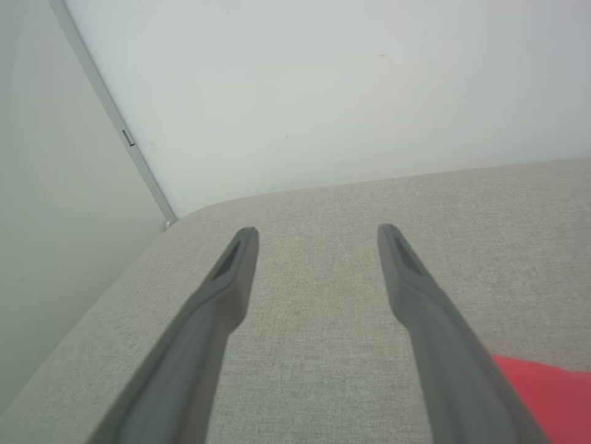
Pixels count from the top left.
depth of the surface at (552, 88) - 45.2 cm
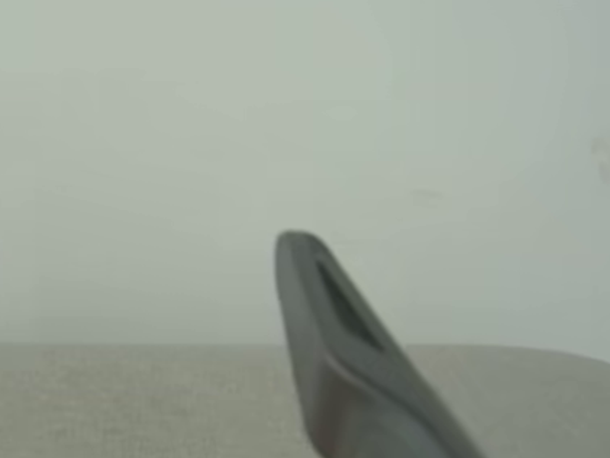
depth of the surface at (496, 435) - 44.9 cm
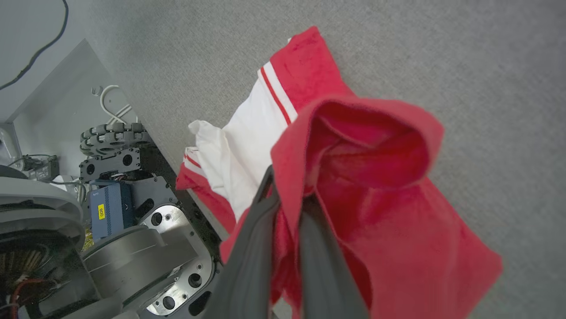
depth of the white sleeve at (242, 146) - 19.9 cm
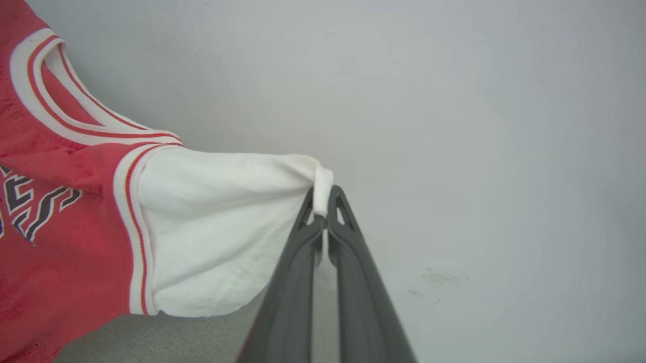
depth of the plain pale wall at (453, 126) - 39.5 cm
